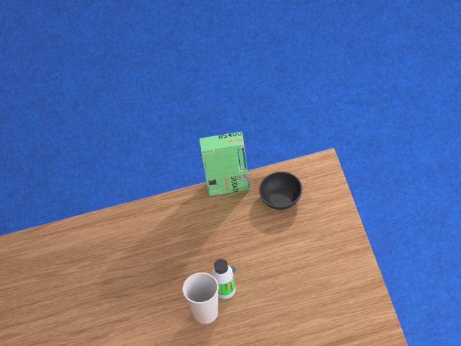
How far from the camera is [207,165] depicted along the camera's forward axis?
11.312ft

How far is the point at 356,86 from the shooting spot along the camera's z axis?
14.946 ft

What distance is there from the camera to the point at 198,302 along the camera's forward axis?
3.262 metres

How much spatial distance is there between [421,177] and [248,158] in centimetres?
49.7

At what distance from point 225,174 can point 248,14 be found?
136.3 cm

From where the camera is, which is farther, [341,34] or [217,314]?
[341,34]

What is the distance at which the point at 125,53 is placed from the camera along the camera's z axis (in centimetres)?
470.7

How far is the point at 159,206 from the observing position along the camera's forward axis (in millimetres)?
3542

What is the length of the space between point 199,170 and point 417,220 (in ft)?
2.106

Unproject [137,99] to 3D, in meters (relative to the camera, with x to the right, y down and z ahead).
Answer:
(-0.275, -0.217, 4.600)

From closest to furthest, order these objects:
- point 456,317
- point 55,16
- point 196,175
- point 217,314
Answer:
point 217,314, point 456,317, point 196,175, point 55,16

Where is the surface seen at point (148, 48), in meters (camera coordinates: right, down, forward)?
(-0.249, -0.378, 4.711)

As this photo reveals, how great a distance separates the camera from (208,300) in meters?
3.262

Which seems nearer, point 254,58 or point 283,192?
point 283,192

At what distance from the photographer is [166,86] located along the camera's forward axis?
15.154ft

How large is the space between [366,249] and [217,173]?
1.223ft

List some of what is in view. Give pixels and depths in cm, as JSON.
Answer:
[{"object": "bowl", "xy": [280, 190], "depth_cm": 353.2}, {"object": "bottle", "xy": [224, 279], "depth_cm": 332.4}]

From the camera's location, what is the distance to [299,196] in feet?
11.406
